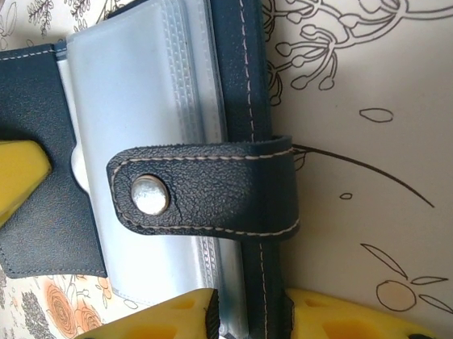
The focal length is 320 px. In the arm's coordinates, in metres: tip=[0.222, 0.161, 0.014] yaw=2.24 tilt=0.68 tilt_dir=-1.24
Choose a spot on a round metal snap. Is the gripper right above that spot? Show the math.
Round metal snap: pixel (149, 194)
Going straight down, the gripper lands at: (250, 301)
Error right in the picture ≈ -0.010 m
Error up in the picture ≈ 0.037 m
Picture right, in the arm's axes = (cos(yaw), sin(yaw)) = (cos(2.24), sin(2.24)) = (-0.620, 0.784)
Picture up, in the arm's axes = (-sin(yaw), cos(yaw)) = (-0.784, -0.620)
Move = error right * picture right + error up * picture up = -0.010 * (-0.620, 0.784) + 0.037 * (-0.784, -0.620) = (-0.023, -0.031) m
New position = tip + move = (0.222, 0.161) + (-0.023, -0.031) = (0.199, 0.130) m
Length of the move = sqrt((-0.023)^2 + (-0.031)^2) = 0.039 m
Lined up (within 0.02 m)? 0.039 >= 0.02, so no
